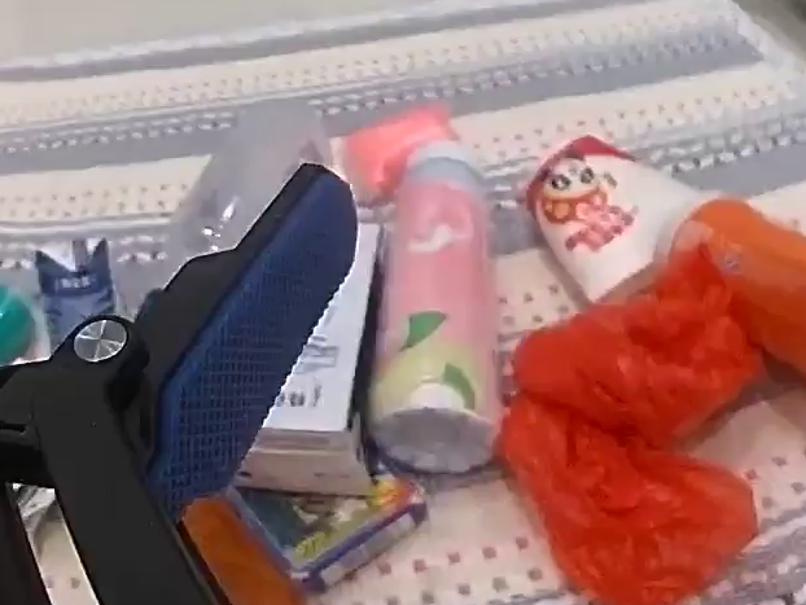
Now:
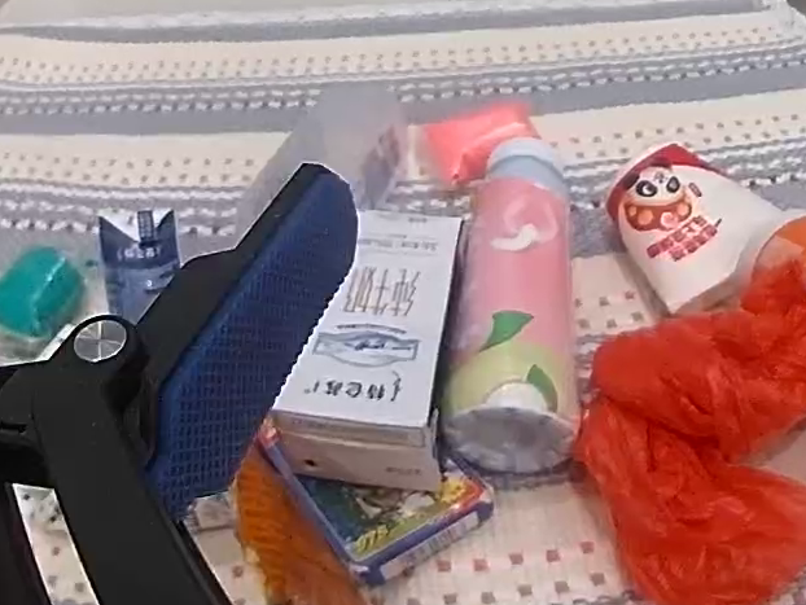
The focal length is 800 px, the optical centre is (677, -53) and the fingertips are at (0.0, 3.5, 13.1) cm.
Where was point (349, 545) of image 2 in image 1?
[289, 552]
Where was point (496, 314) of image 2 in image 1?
[412, 316]
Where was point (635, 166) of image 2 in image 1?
[549, 160]
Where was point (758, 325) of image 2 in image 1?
[664, 310]
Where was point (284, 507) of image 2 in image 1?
[220, 519]
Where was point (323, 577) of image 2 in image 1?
[262, 586]
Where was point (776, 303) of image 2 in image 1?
[691, 287]
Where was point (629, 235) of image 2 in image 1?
[547, 229]
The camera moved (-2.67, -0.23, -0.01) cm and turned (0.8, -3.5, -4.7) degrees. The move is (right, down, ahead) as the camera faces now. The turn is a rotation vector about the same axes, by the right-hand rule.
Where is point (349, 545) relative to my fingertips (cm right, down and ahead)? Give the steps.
In image 1: (289, 552)
Lens distortion: too large to triangulate
Estimated depth ≈ 19.2 cm
Right of the camera ≈ -10.8 cm
Down from the camera ≈ 19.8 cm
Offset = (right, down, depth) - fingertips = (-10.8, 19.8, 19.2) - (0.0, 3.5, 13.1) = (-10.8, 16.3, 6.1) cm
If I closed now, would that point be between the fingertips? no
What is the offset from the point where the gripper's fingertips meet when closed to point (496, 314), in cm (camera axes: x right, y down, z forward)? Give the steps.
In image 1: (412, 316)
Lens distortion: too large to triangulate
Estimated depth ≈ 27.0 cm
Right of the camera ≈ -6.7 cm
Down from the camera ≈ 13.7 cm
Offset = (right, down, depth) - fingertips = (-6.7, 13.7, 27.0) - (0.0, 3.5, 13.1) = (-6.7, 10.2, 13.9) cm
If I closed now, would that point be between the fingertips? no
